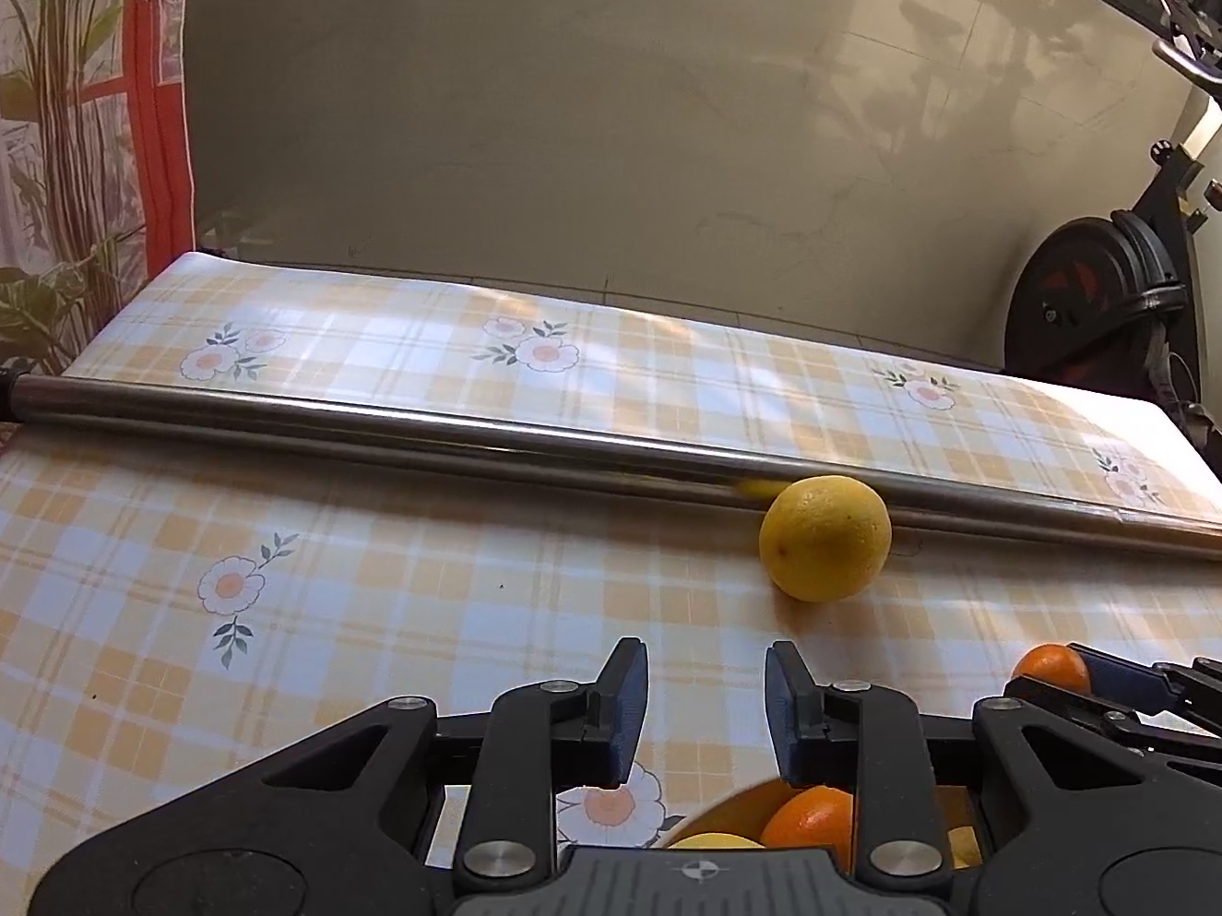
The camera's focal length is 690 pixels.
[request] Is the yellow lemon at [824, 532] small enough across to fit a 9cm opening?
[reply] Yes
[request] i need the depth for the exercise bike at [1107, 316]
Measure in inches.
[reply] It's roughly 42.9in from the lens.
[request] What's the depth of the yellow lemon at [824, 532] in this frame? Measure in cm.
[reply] Maybe 28.1cm.
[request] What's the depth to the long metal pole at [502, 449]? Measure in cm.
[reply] Around 30.8cm.
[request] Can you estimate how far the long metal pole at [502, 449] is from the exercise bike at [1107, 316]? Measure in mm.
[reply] approx 1187mm
